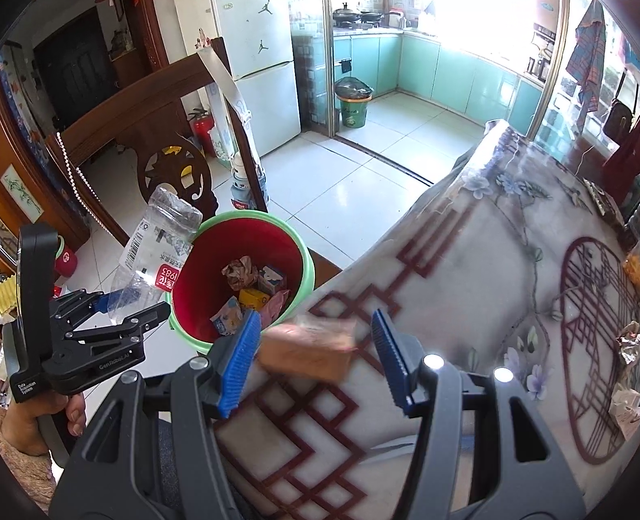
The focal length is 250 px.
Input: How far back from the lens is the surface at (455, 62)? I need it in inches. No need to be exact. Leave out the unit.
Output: 61
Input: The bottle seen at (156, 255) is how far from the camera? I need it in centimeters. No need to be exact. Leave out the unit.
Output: 19
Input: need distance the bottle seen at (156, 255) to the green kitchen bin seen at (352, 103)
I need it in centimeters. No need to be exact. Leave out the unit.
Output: 185
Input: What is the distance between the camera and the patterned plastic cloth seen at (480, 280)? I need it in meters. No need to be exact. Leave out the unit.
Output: 0.25
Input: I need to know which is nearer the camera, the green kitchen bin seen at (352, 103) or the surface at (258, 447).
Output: surface at (258, 447)
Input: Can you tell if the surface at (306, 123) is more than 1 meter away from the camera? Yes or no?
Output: yes
